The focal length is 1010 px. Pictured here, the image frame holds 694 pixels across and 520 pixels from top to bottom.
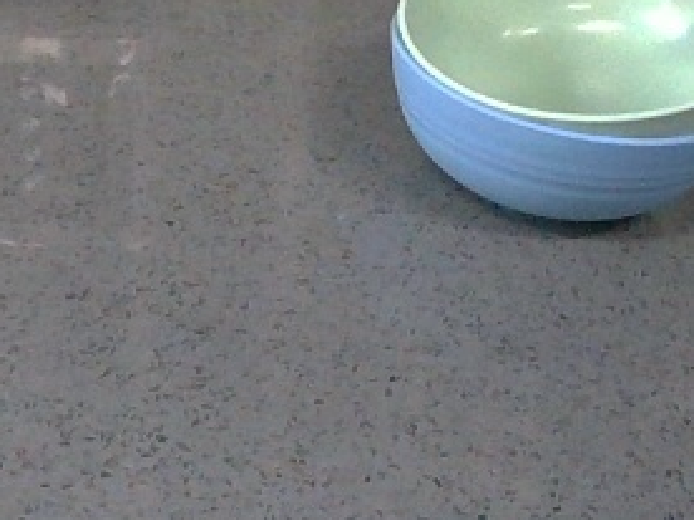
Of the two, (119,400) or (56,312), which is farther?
(56,312)

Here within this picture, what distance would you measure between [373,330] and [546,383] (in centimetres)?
5.5

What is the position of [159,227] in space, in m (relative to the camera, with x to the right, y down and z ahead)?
(-0.068, -0.012, 0.363)

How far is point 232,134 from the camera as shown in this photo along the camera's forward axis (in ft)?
1.375

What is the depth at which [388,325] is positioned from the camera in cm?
33.7

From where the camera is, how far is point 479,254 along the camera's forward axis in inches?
14.68

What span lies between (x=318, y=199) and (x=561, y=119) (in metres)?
0.098

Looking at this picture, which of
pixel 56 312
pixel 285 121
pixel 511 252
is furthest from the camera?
pixel 285 121

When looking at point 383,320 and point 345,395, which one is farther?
point 383,320

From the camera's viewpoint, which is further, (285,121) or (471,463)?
(285,121)

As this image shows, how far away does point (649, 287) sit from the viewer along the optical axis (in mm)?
372

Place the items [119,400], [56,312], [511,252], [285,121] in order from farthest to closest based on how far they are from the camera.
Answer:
[285,121]
[511,252]
[56,312]
[119,400]

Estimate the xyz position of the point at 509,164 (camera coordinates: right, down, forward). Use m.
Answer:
(0.055, -0.033, 0.354)

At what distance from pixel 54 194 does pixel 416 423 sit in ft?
0.531

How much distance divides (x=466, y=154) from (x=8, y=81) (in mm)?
210

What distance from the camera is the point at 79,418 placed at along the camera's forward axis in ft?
0.943

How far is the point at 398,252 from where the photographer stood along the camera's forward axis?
1.208ft

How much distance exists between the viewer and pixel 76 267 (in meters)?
0.339

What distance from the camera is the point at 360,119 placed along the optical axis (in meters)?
0.440

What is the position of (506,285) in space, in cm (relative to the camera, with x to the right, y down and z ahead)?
(5.4, 0.8, 36.2)

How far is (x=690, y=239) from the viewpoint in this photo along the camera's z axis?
397 millimetres

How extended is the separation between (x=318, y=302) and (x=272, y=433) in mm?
61
